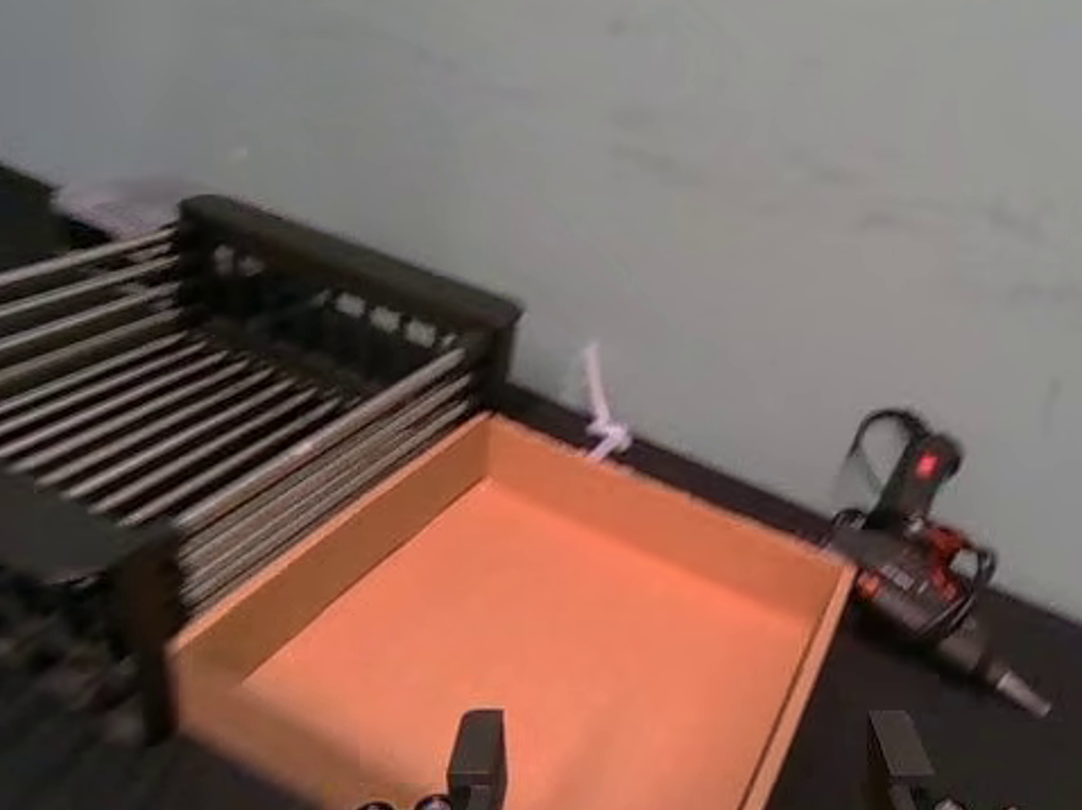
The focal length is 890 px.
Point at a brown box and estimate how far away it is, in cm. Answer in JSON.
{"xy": [641, 627], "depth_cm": 40.2}
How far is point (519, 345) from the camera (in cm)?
56.8
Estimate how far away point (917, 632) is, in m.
0.405
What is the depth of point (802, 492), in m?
0.521
